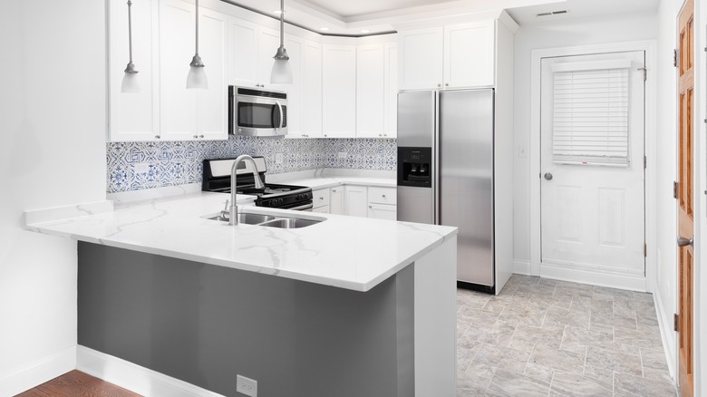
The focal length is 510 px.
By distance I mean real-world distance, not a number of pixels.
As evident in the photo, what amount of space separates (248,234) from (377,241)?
629 mm

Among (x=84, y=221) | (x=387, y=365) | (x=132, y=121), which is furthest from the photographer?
(x=132, y=121)

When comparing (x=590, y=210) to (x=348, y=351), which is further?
(x=590, y=210)

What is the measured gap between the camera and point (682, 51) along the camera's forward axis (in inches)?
101

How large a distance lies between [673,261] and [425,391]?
1.74 metres

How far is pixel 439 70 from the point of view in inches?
179

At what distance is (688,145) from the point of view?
2.34 metres

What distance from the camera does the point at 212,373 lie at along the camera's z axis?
246 centimetres

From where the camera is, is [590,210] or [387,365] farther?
[590,210]

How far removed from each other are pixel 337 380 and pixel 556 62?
151 inches

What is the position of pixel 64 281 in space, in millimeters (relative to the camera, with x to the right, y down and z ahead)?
(-1644, 472, 2893)

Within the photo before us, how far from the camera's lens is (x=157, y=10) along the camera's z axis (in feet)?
11.2

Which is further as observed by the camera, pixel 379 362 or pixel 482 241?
pixel 482 241

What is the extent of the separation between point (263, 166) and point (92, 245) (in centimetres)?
210

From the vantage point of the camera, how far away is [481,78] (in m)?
4.36

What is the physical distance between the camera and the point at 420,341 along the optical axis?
218 cm

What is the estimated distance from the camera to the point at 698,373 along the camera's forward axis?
1925 millimetres

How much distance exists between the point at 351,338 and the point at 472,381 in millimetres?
1132

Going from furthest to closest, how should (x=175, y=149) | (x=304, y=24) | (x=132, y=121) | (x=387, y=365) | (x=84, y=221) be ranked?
1. (x=304, y=24)
2. (x=175, y=149)
3. (x=132, y=121)
4. (x=84, y=221)
5. (x=387, y=365)

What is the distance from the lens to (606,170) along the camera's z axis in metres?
4.61

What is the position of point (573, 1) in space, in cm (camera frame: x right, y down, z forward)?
(175, -157, 404)

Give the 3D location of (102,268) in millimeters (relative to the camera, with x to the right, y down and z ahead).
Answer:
(-1406, 394, 2850)

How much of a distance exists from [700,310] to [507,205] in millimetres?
2917
